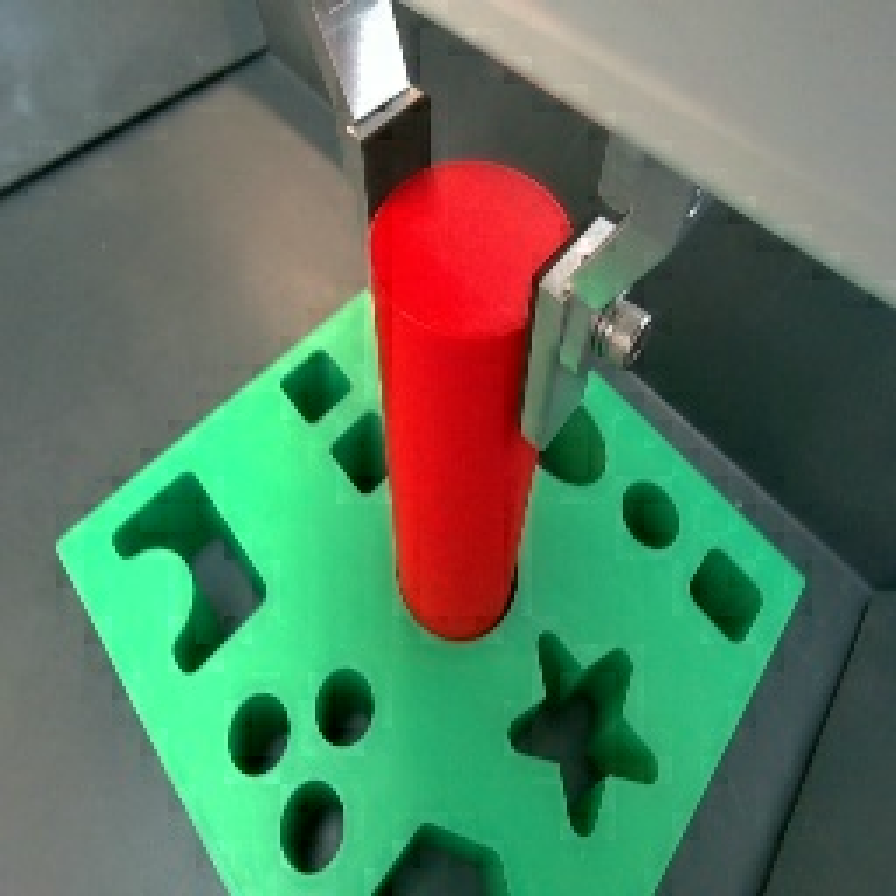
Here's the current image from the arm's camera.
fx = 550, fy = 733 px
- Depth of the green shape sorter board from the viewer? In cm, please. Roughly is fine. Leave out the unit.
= 27
